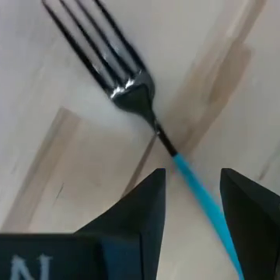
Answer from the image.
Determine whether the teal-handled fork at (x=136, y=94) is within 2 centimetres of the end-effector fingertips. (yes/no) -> no
